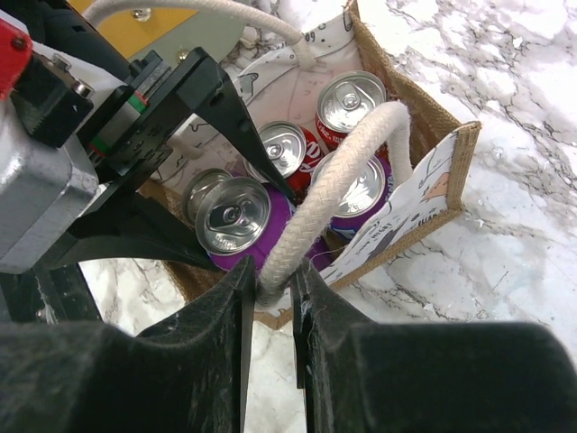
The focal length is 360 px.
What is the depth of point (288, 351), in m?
0.353
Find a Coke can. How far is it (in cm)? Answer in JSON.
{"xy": [293, 149], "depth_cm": 27.7}
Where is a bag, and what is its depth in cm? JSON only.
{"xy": [277, 90], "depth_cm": 28.8}
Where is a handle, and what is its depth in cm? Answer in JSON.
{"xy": [388, 124], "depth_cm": 12.4}
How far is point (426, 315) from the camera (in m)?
0.319
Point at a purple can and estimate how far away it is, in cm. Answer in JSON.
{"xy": [243, 216], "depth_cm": 22.2}
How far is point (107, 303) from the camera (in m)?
0.445
